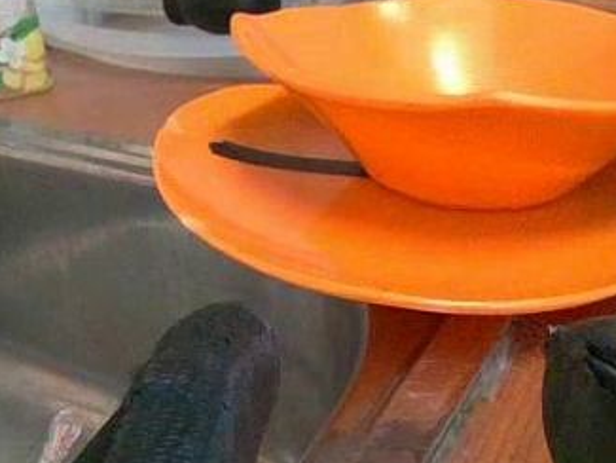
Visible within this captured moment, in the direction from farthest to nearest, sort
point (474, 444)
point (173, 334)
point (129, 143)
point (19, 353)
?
point (19, 353), point (129, 143), point (474, 444), point (173, 334)

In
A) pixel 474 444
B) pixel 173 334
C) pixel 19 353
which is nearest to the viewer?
pixel 173 334

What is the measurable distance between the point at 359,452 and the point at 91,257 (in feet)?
0.81

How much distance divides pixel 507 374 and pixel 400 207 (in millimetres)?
90

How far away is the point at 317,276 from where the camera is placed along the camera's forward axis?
22.9 cm

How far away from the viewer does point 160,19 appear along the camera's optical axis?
0.55 m

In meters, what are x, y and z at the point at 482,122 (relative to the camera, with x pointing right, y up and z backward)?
(0.052, 0.032, -0.230)

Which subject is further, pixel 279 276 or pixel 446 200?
pixel 446 200

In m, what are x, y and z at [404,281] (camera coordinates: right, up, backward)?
(0.030, -0.016, -0.237)

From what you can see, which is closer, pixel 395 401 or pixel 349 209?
pixel 395 401

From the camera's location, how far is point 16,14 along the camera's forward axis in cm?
47.6

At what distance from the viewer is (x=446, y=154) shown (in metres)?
0.26

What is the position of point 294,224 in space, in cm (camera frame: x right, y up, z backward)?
(-0.5, 0.2, -27.4)

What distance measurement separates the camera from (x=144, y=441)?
0.07 meters

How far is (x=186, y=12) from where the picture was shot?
50.9cm

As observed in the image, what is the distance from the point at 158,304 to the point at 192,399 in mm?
329

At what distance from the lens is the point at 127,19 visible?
0.56 metres

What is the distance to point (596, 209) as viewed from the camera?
28.4cm

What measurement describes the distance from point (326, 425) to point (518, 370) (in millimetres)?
60

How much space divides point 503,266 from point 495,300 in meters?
0.04

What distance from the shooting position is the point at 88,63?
1.807 feet

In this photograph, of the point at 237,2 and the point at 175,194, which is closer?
the point at 175,194

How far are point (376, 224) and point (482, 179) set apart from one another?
0.04 metres
